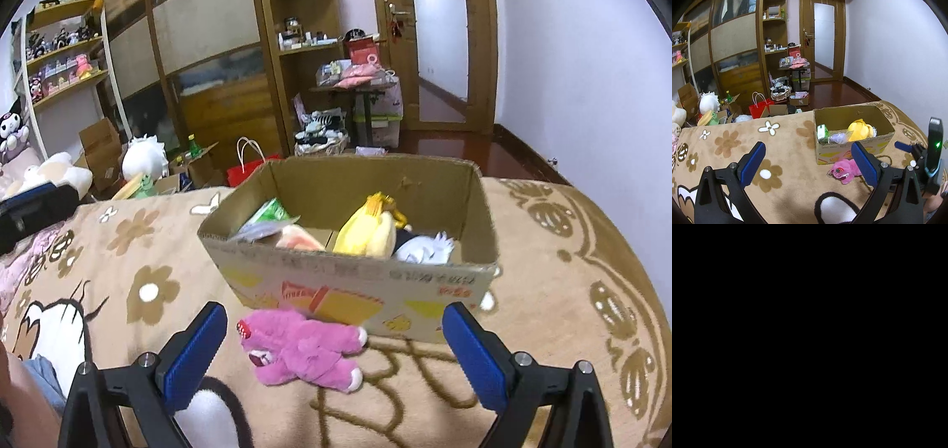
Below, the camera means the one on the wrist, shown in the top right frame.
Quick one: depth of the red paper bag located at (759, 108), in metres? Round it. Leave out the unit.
0.84
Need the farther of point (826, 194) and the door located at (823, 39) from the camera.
door located at (823, 39)
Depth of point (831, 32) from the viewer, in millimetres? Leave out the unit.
1566
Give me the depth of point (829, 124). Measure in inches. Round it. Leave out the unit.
15
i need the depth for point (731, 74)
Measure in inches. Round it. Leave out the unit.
43
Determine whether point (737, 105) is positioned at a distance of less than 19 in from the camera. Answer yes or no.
no
